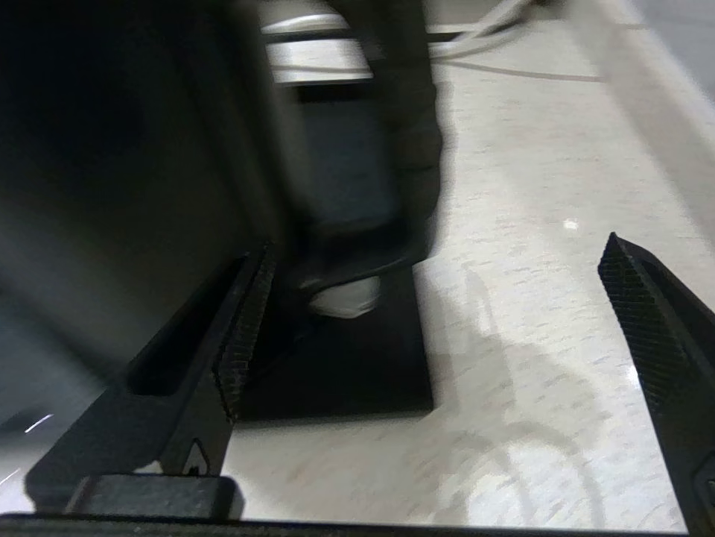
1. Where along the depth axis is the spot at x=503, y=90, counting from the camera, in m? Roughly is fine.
0.36 m.
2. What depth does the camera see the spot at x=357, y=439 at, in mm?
218 mm.
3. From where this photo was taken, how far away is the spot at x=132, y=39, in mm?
113 mm.
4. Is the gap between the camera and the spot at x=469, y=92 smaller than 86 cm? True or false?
True.
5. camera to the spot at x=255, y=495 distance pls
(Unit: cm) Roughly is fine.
21 cm.
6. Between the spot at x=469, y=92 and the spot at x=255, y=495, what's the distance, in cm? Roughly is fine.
30 cm.
